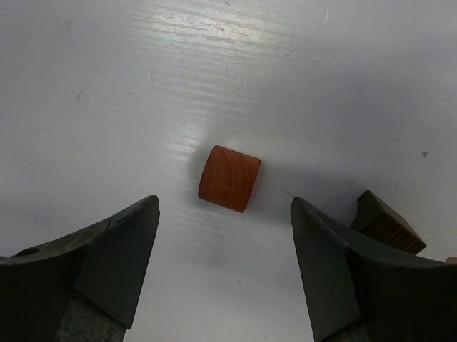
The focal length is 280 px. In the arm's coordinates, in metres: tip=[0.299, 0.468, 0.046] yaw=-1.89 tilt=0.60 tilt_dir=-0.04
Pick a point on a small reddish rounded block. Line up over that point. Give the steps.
Small reddish rounded block: at (230, 171)
Where the gripper would land: (229, 194)
Error right in the picture ≈ 0.001 m
Error up in the picture ≈ 0.013 m
Picture right, in the arm's axes = (cos(yaw), sin(yaw)) = (cos(-1.89), sin(-1.89)) = (-0.314, -0.949)
Picture up, in the arm's axes = (-sin(yaw), cos(yaw)) = (0.949, -0.314)
Move = error right * picture right + error up * picture up = 0.001 * (-0.314, -0.949) + 0.013 * (0.949, -0.314) = (0.012, -0.005) m
New position = tip + move = (0.299, 0.468) + (0.012, -0.005) = (0.311, 0.463) m
Distance to move = sqrt(0.012^2 + (-0.005)^2) = 0.013 m
Lined up before moving (within 0.02 m)? 0.013 < 0.02, so yes
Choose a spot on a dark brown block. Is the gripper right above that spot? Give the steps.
Dark brown block: at (376, 221)
Where the gripper would land: (229, 194)
Error right in the picture ≈ 0.078 m
Error up in the picture ≈ -0.005 m
Picture right, in the arm's axes = (cos(yaw), sin(yaw)) = (cos(-1.89), sin(-1.89)) = (-0.314, -0.949)
Picture up, in the arm's axes = (-sin(yaw), cos(yaw)) = (0.949, -0.314)
Move = error right * picture right + error up * picture up = 0.078 * (-0.314, -0.949) + (-0.005) * (0.949, -0.314) = (-0.029, -0.072) m
New position = tip + move = (0.299, 0.468) + (-0.029, -0.072) = (0.270, 0.396) m
Distance to move = sqrt((-0.029)^2 + (-0.072)^2) = 0.078 m
Lined up (within 0.02 m)? 0.078 >= 0.02, so no
